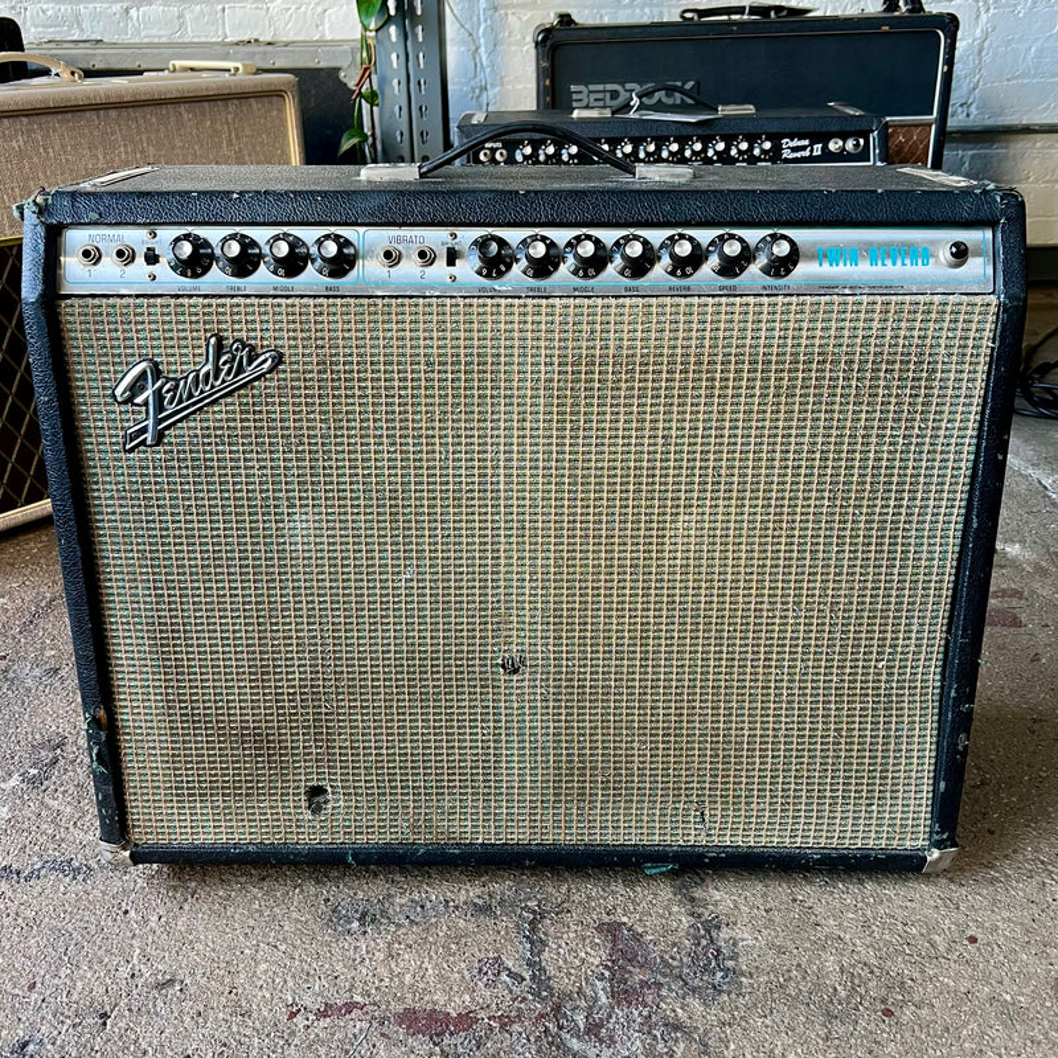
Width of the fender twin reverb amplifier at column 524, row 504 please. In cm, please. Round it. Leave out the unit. 66
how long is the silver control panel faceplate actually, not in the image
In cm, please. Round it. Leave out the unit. 63
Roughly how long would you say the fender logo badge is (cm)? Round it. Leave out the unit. 12
